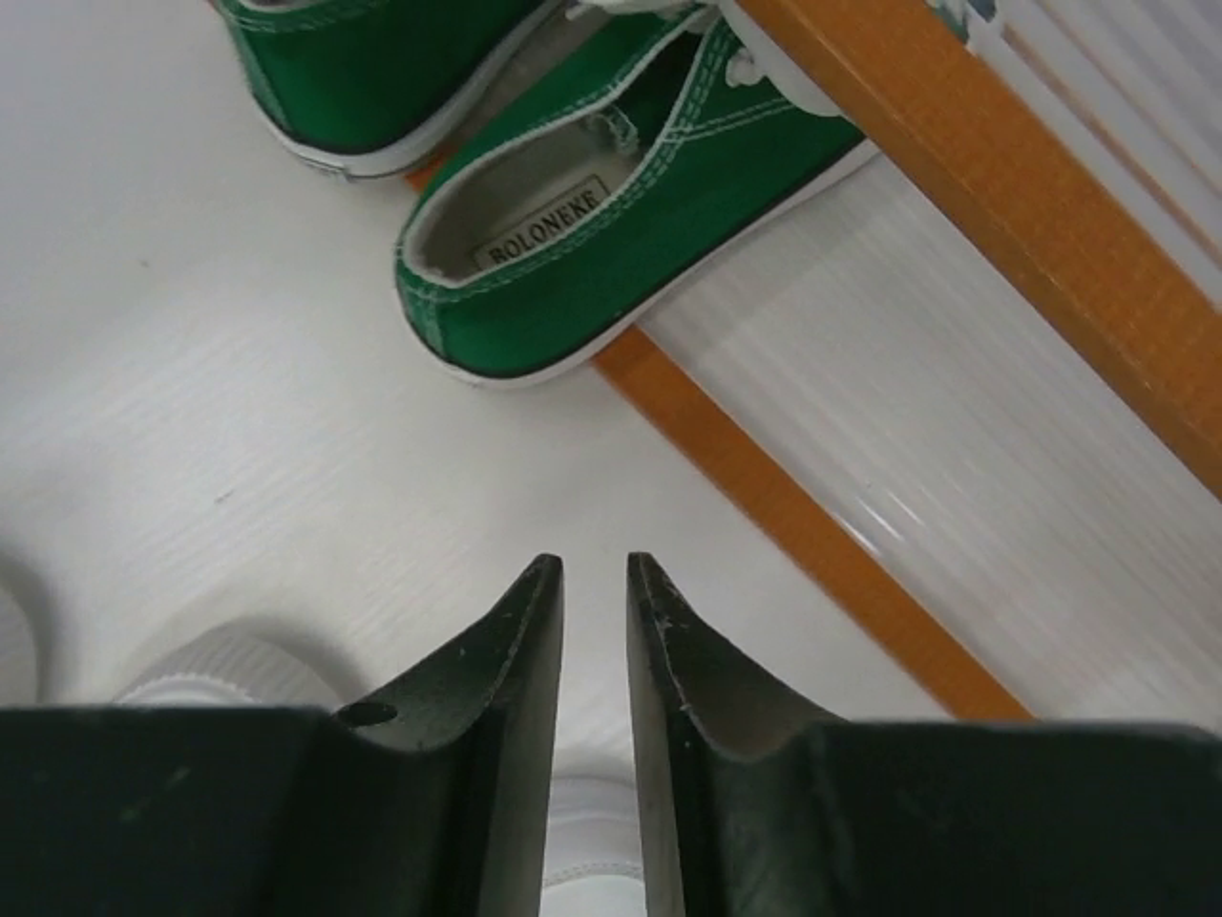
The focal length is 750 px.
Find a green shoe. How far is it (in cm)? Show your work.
Position in the image: (694, 163)
Endpoints: (536, 86), (674, 283)
Size in the image = √((674 − 536)² + (283 − 86)²) = 241 px
Physical size ≈ 6.6 cm
Depth = focal length × physical size / size in the image = 750 × 6.6 / 241 = 20.5 cm
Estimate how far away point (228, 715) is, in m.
0.034
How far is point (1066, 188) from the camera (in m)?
0.127
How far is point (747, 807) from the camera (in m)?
0.047
